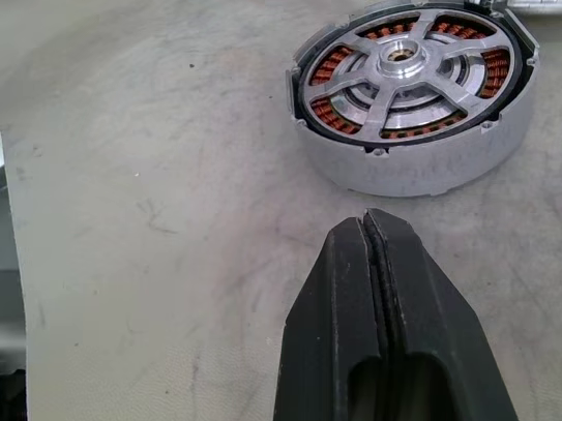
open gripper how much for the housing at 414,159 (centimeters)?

Roughly 8.9 cm.

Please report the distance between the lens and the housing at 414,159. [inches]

About 5.3 in from the camera.

